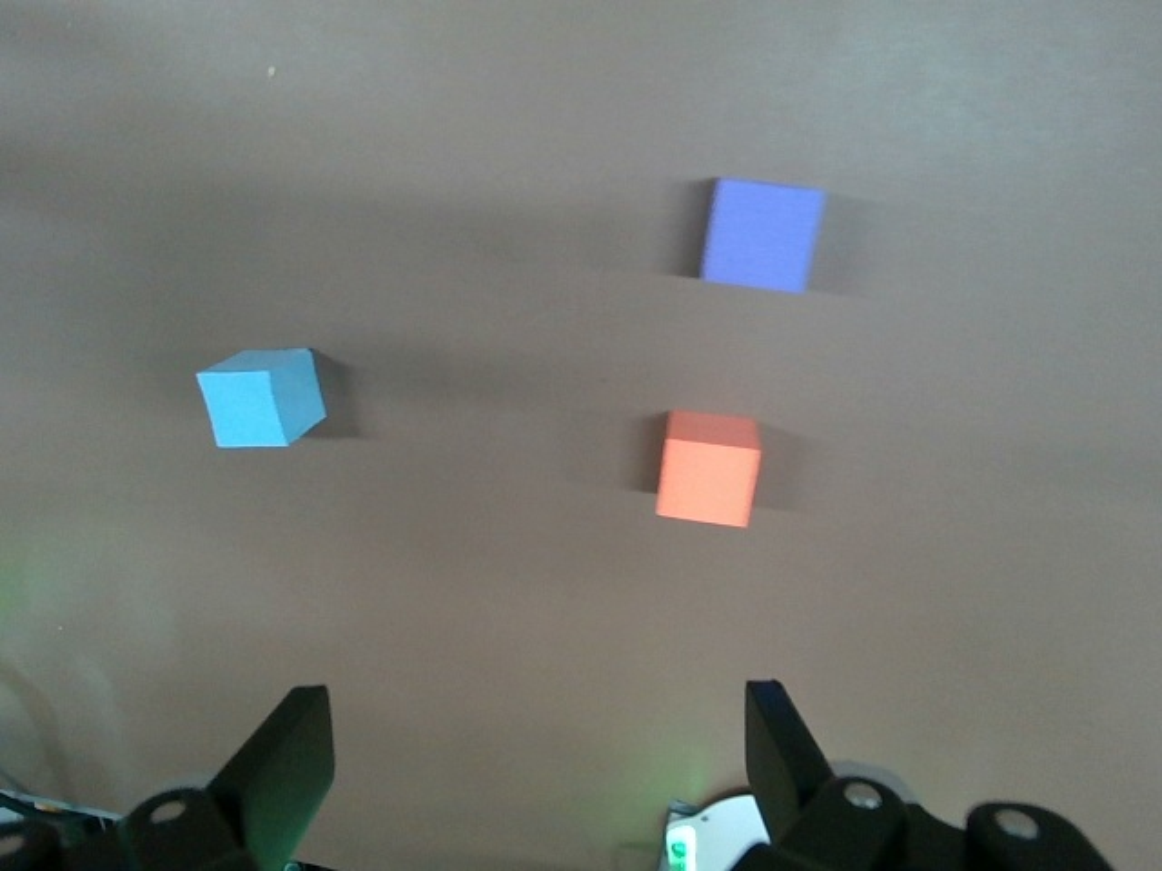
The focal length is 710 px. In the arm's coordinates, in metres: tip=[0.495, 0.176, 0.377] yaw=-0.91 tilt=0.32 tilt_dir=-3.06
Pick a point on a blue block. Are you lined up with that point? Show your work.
Blue block: pixel (260, 398)
Where the gripper would land: (659, 327)
Error right in the picture ≈ -0.282 m
Error up in the picture ≈ -0.045 m
Picture right, in the arm's axes = (cos(yaw), sin(yaw)) = (cos(-0.91), sin(-0.91)) = (0.614, -0.790)
Picture up, in the arm's axes = (-sin(yaw), cos(yaw)) = (0.790, 0.614)
Move = error right * picture right + error up * picture up = -0.282 * (0.614, -0.790) + (-0.045) * (0.790, 0.614) = (-0.209, 0.195) m
New position = tip + move = (0.495, 0.176) + (-0.209, 0.195) = (0.286, 0.371) m
Length of the move = sqrt((-0.209)^2 + 0.195^2) = 0.286 m
Lined up (within 0.02 m)? 0.286 >= 0.02, so no
